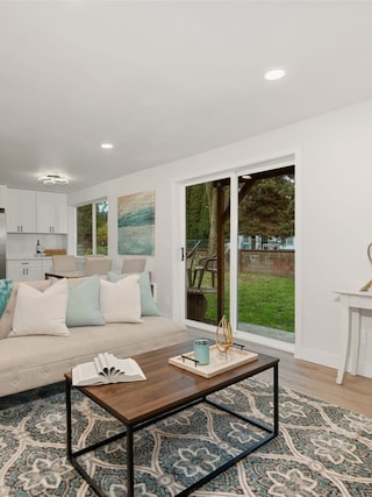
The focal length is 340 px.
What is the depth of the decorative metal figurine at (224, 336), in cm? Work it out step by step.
Opposite edges: (224, 315), (224, 352)
Physical size ≈ 23.9 cm
Apparent size = 352 - 315 = 37 px
Depth = focal length · physical size / apparent size = 340 · 23.9 / 37 = 219.6 cm
